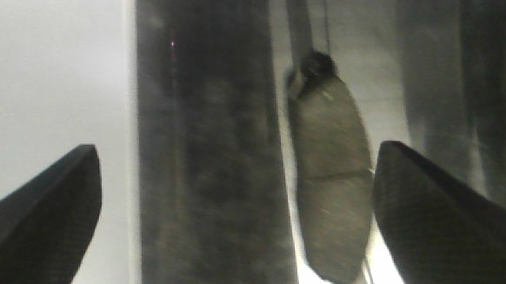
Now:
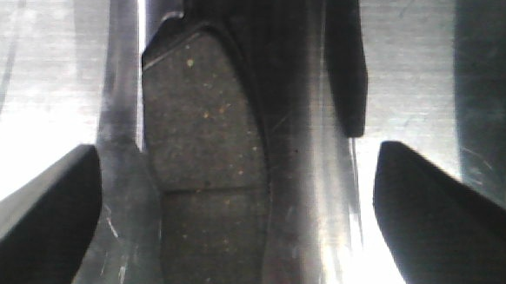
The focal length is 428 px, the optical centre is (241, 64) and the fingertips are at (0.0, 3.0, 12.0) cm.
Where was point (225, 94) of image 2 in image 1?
[347, 112]
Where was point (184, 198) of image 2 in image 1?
[323, 183]
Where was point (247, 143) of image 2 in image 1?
[360, 141]
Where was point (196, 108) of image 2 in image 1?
[331, 124]
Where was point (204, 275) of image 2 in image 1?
[339, 240]
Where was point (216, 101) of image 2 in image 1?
[342, 118]
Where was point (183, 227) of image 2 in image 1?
[323, 204]
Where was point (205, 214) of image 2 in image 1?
[336, 193]
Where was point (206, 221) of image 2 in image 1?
[337, 198]
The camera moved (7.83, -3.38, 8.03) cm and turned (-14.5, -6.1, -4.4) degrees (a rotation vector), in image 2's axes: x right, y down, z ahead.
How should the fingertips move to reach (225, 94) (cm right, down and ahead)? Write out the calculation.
In image 1: (347, 112)
Lens distortion: small
Without the rotation = (347, 112) rotated by (14.5, 6.1, 4.4) degrees = (397, 13)
Parallax in x = 397 - 225 = 172 px
Pixels from centre = 397 - 241 = 156 px
Depth = (focal length · move right - pixels from centre · move ahead) / parallax = (428 · 7.83 - 156 · 8.03) / 172 = (3351.24 - 1252.68) / 172 = 2098.56 / 172 = 12.2 cm
Right of the camera = (x - centre x) · depth / focal length = (225 - 241) · 12.2 / 428 = -0.5 cm
Down from the camera = (y - centre y) · depth / focal length = (94 - 64) · 12.2 / 428 = 0.9 cm
Offset = (right, down, depth) - fingertips = (-0.5, 0.9, 12.2) - (0.0, 3.0, 12.0) = (-0.5, -2.1, 0.2) cm
Would closing now pinch that exact spot? no
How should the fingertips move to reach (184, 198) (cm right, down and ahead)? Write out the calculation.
In image 1: (323, 183)
Lens distortion: small
Without the rotation = (323, 183) rotated by (14.5, 6.1, 4.4) degrees = (362, 81)
Parallax in x = 362 - 184 = 178 px
Pixels from centre = 362 - 241 = 121 px
Depth = (focal length · move right - pixels from centre · move ahead) / parallax = (428 · 7.83 - 121 · 8.03) / 178 = (3351.24 - 971.63) / 178 = 2379.61 / 178 = 13.4 cm
Right of the camera = (x - centre x) · depth / focal length = (184 - 241) · 13.4 / 428 = -1.8 cm
Down from the camera = (y - centre y) · depth / focal length = (198 - 64) · 13.4 / 428 = 4.2 cm
Offset = (right, down, depth) - fingertips = (-1.8, 4.2, 13.4) - (0.0, 3.0, 12.0) = (-1.8, 1.2, 1.4) cm
Would closing now pinch that exact spot? maybe
